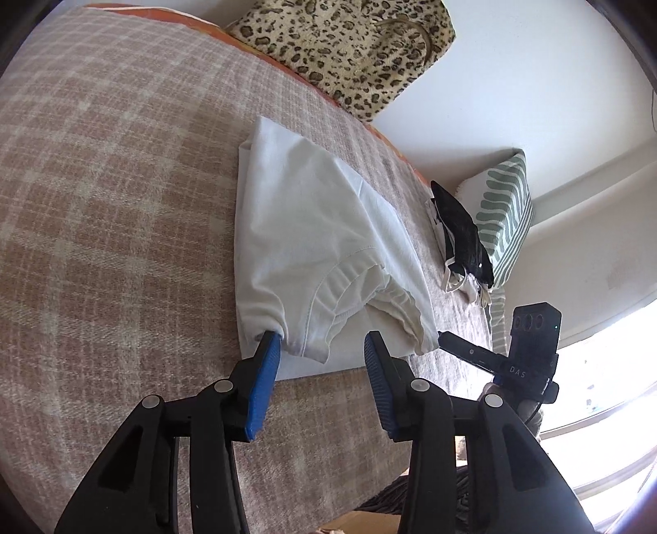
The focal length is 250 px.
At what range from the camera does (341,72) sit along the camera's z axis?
1.258 ft

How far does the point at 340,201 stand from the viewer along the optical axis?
194mm

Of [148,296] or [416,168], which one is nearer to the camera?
[148,296]

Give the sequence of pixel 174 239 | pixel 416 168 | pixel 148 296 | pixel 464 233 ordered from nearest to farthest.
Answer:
pixel 148 296 < pixel 174 239 < pixel 464 233 < pixel 416 168

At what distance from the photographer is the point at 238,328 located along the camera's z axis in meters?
0.141

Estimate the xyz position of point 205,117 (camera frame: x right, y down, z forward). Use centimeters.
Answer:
(-10.7, -13.9, 17.9)

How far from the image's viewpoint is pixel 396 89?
42.7 centimetres

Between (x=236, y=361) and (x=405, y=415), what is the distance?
4.05 inches

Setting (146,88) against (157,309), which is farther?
(146,88)

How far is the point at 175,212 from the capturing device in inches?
5.45

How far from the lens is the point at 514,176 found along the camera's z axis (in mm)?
697

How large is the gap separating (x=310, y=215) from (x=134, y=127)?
0.516 feet

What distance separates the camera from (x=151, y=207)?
127mm

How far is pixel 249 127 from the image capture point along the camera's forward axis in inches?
8.47

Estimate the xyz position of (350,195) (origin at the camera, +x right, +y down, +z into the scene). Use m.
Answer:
(0.022, -0.064, 0.204)

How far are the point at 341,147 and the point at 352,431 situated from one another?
1.147 ft

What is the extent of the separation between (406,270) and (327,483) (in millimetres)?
224

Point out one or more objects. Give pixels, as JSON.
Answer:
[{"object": "bed", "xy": [103, 184]}]
